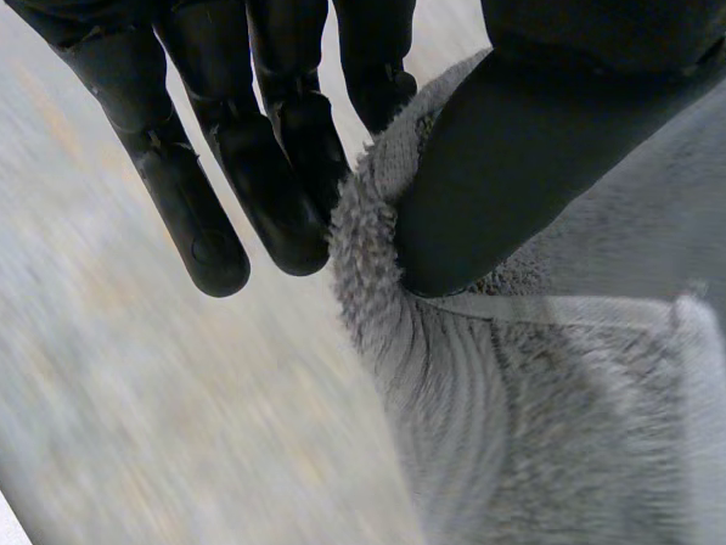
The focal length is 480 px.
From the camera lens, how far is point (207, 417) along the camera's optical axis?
1.598 feet

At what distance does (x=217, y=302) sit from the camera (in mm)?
500

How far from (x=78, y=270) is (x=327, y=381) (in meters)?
0.28

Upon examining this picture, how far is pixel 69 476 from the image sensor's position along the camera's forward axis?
467mm

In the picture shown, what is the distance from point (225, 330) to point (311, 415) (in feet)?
0.42

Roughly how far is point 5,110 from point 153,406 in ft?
1.14

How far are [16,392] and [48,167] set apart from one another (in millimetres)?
233

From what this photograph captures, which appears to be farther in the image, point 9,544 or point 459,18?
point 459,18

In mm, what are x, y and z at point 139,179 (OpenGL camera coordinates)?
(-237, 99, -503)

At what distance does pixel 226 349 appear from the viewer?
1.628 ft

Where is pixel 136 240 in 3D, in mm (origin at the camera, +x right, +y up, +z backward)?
(-238, 34, -497)

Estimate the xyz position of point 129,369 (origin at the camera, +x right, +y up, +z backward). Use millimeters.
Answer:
(-240, -100, -484)

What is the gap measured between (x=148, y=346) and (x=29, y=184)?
21.0cm

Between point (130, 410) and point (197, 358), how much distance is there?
8.4cm

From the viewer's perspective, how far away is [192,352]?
49.2cm

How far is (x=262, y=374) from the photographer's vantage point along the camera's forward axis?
497 millimetres

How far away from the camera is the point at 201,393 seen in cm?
48.9

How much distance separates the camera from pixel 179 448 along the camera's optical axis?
1.578 feet

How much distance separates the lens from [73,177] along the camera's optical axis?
0.50 metres
